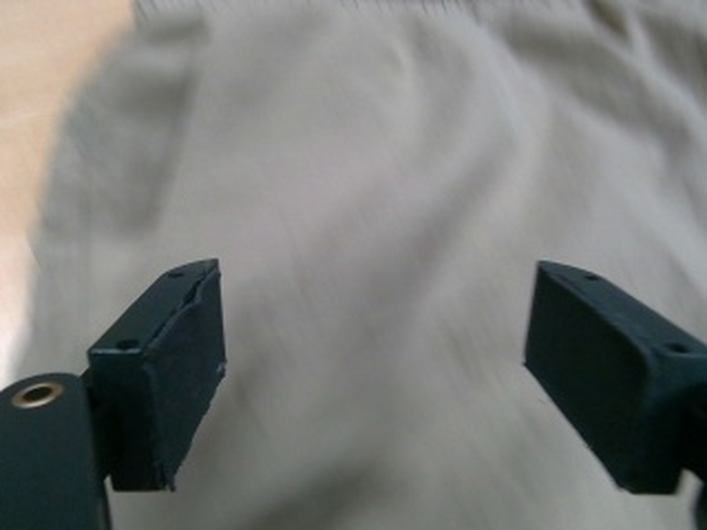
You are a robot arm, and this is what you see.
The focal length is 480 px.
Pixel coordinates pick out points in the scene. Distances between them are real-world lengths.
point (308, 230) to point (637, 168) straight line ... 14.1 cm
foreground pick, point (308, 230) vs point (637, 168) ... Point (308, 230)
depth at point (16, 96) ... 17.8 cm
distance camera to point (555, 109) ... 21.4 cm
